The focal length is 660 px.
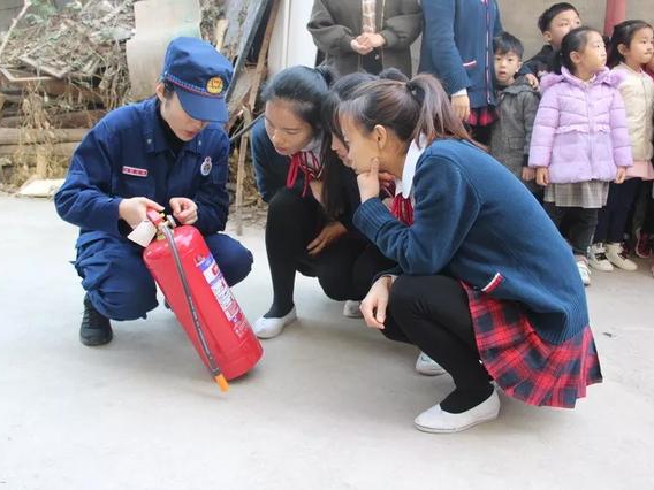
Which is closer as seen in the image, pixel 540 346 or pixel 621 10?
pixel 540 346

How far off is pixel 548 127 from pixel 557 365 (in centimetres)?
170

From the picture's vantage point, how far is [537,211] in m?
1.76

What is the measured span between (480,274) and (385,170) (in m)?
0.43

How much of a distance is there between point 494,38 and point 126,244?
2.17m

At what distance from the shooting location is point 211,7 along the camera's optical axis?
5223 millimetres

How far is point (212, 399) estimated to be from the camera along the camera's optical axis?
2.00 m

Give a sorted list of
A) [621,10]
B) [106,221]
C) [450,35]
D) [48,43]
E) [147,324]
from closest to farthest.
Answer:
[106,221] → [147,324] → [450,35] → [621,10] → [48,43]

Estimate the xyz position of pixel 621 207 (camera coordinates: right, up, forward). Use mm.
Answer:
(1544, 196, 3502)

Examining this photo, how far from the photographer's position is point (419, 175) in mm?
1712

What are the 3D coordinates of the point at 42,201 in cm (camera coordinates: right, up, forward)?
(-203, 31, 472)

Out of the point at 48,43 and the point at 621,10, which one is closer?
the point at 621,10

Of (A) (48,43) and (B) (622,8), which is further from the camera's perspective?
(A) (48,43)

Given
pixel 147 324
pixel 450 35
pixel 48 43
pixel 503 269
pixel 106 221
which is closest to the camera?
pixel 503 269

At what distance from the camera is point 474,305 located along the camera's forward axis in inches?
69.2

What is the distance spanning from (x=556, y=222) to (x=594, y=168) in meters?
0.37

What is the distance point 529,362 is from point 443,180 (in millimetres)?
558

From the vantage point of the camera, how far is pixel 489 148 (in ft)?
11.3

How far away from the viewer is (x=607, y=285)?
3.16 meters

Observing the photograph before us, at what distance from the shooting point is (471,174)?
1.68m

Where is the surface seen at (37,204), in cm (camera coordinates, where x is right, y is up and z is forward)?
(-202, 29, 463)

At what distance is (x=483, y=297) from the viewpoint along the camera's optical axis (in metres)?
1.76

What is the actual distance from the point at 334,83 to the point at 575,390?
118cm
